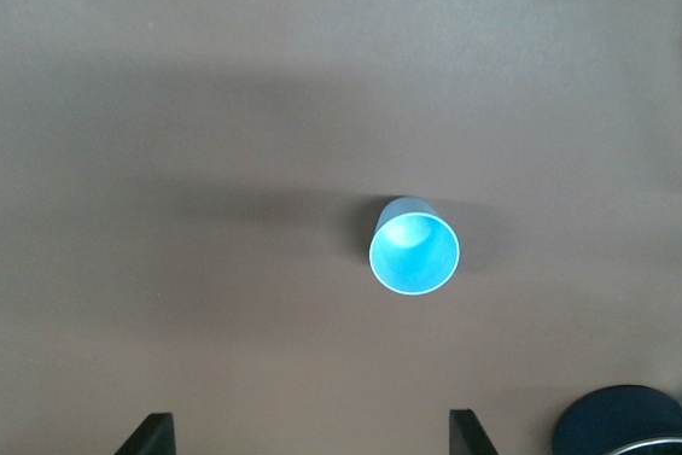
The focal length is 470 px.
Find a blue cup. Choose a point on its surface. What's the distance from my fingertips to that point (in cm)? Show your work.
Where the fingertips would meet: pixel (313, 416), depth ≈ 16.4 cm
Blue cup: pixel (415, 245), depth ≈ 48.2 cm
Ahead = object depth - fingertip depth = 48.2 - 16.4 = 31.8 cm
Right of the fingertips ≈ 8.4 cm
Down from the fingertips ≈ -6.1 cm
Straight-line distance = sqrt(ahead^2 + right^2 + down^2) = sqrt(31.8^2 + 8.4^2 + (-6.1)^2) = 33.5 cm
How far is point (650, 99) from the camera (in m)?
0.418
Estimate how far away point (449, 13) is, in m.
0.400
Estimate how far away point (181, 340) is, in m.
0.547
